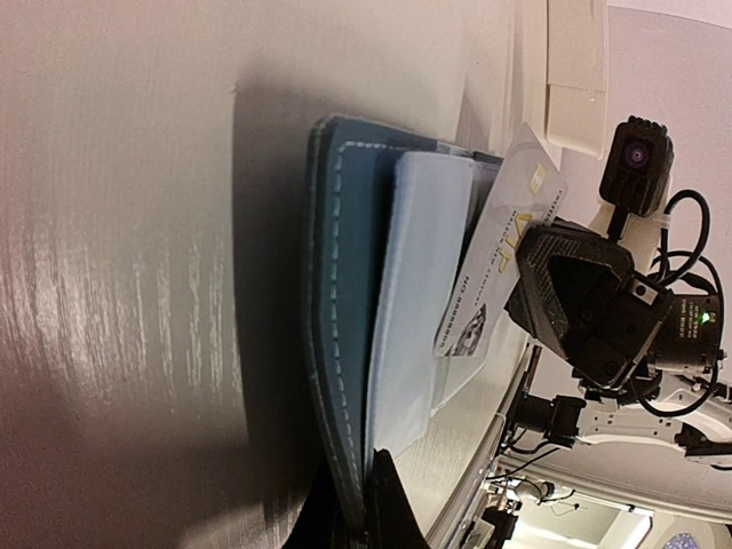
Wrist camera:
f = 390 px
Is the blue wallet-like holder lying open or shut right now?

Open

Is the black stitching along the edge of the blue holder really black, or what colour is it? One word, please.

White

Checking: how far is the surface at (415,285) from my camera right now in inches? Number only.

3

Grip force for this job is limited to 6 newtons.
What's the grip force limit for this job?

6 newtons

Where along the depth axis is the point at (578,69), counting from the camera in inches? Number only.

12

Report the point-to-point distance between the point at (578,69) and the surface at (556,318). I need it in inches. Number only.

11

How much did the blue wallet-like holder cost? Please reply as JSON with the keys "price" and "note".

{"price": null, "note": "The photo can't show what it cost."}

